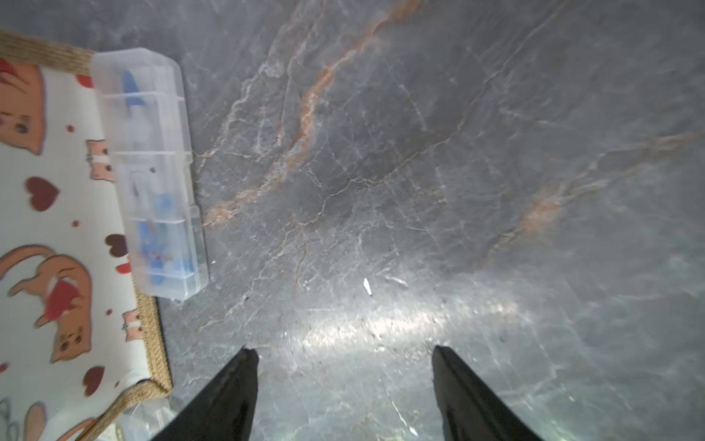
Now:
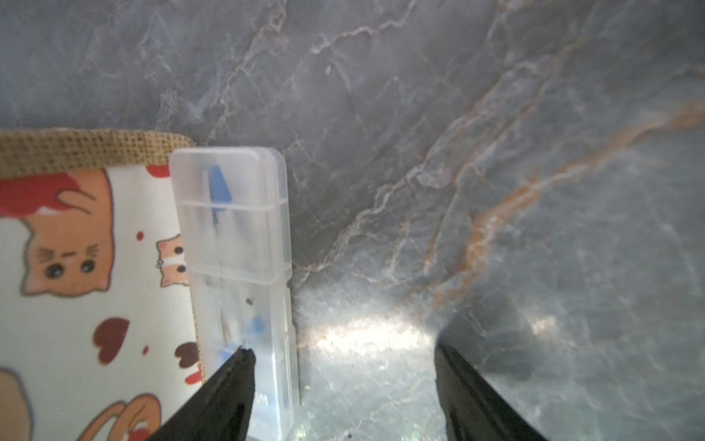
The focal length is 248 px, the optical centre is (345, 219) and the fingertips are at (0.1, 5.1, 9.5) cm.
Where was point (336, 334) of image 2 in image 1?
[228, 208]
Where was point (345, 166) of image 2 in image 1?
[220, 69]
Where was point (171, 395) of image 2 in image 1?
[102, 275]
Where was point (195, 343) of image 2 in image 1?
[123, 235]
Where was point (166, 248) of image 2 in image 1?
[95, 148]
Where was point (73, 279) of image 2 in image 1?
[9, 132]
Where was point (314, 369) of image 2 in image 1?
[217, 243]
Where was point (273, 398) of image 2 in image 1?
[179, 262]
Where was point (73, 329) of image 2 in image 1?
[7, 167]
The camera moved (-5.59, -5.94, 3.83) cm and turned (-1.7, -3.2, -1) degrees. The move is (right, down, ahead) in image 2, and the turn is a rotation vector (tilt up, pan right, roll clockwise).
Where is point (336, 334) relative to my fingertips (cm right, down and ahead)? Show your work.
Match in image 1: (228, 208)
Lens distortion: small
Corrected for the turn = (228, 208) rotated by (1.7, 3.2, 1) degrees = (245, 199)
Disparity in y = 199 − 334 = -135 px
Pixels from centre = 199 − 219 = -20 px
Depth = (focal length × move down − pixels from centre × move ahead) / disparity = (248 × (-5.94) − (-20) × 3.83) / (-135) = (-1473.12 − (-76.6)) / (-135) = -1396.52 / (-135) = 10.3 cm
Right of the camera ≈ -0.4 cm
Down from the camera ≈ 4.5 cm
Offset = (right, down, depth) − fingertips = (-0.4, 4.5, 10.3) − (0.1, 5.1, 9.5) = (-0.5, -0.6, 0.8) cm
Between the fingers? maybe
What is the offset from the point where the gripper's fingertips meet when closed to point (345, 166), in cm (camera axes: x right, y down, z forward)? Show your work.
Match in image 1: (220, 69)
Lens distortion: small
Corrected for the turn = (220, 69) rotated by (1.7, 3.2, 1) degrees = (237, 61)
Disparity in x = 237 − 345 = -108 px
Pixels from centre = 237 − 345 = -108 px
Depth = (focal length × move right − pixels from centre × move ahead) / disparity = (248 × (-5.59) − (-108) × 3.83) / (-108) = (-1386.32 − (-413.64)) / (-108) = -972.68 / (-108) = 9.0 cm
Right of the camera = (x − centre x) × depth / focal length = (345 − 345) × 9.0 / 248 = 0.0 cm
Down from the camera = (y − centre y) × depth / focal length = (166 − 219) × 9.0 / 248 = -1.9 cm
Offset = (right, down, depth) − fingertips = (0.0, -1.9, 9.0) − (0.1, 5.1, 9.5) = (-0.1, -7.0, -0.5) cm
Between the fingers? no
